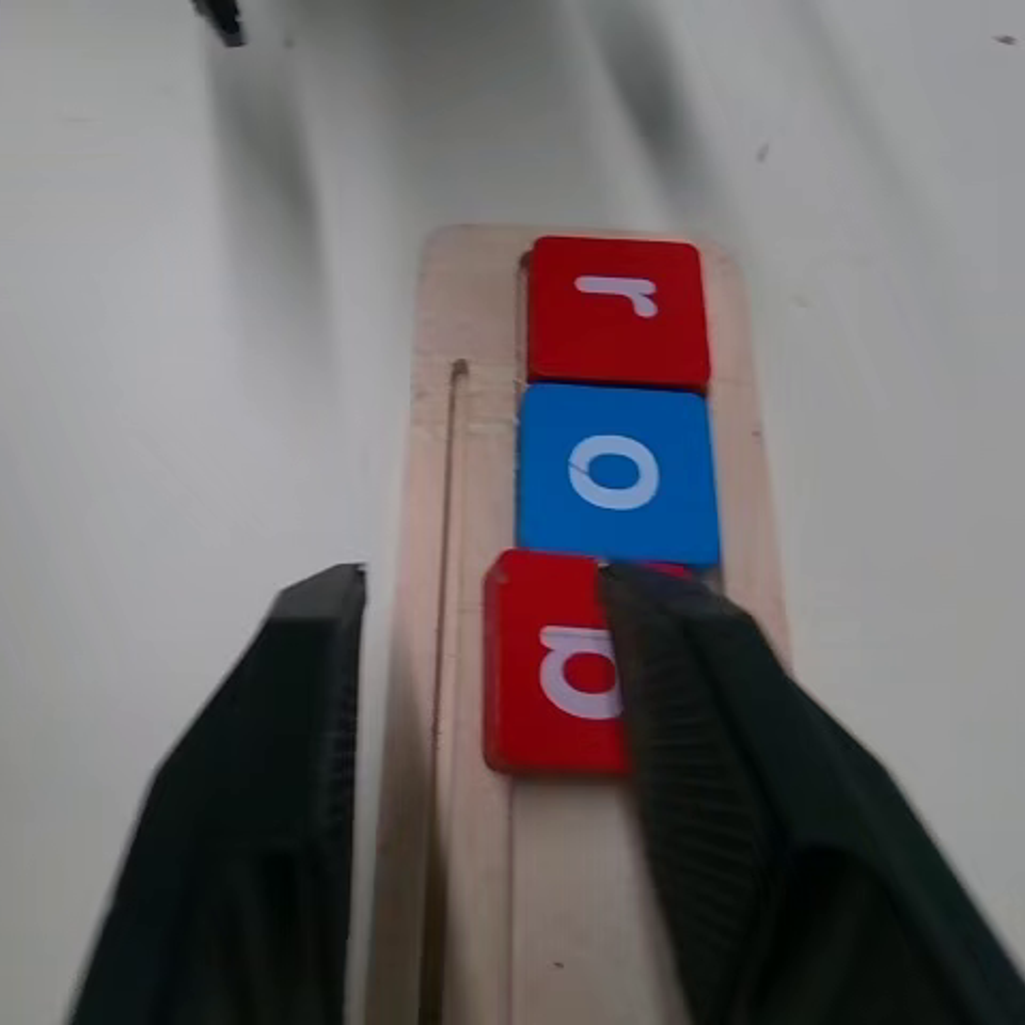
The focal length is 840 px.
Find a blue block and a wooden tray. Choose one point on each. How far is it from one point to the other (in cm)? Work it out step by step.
Blue block: at (616, 460), depth ≈ 12.0 cm
Wooden tray: at (517, 902), depth ≈ 10.2 cm
Offset in the image plane ≈ 5.7 cm
Depth offset = 12.0 − 10.2 = 1.8 cm
Distance = √(offset in the image plane² + depth offset²) = √(5.7² + 1.8²) = 6.0 cm
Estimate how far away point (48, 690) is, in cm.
12.0
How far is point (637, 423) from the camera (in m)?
0.123
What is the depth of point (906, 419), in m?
0.135
